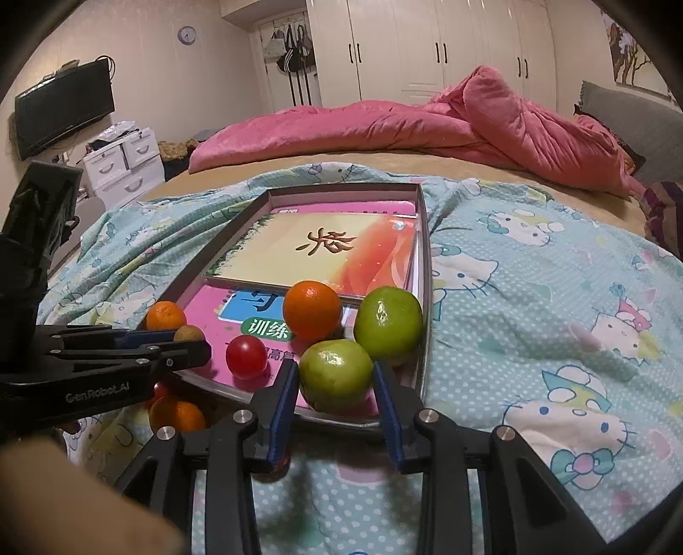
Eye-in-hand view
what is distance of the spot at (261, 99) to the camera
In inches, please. 100.9
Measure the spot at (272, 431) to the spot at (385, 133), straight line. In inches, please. 27.6
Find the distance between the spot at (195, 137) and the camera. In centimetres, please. 170.9
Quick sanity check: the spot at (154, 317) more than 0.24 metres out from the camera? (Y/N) N
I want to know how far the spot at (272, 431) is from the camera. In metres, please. 0.075
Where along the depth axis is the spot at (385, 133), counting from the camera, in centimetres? 57.5
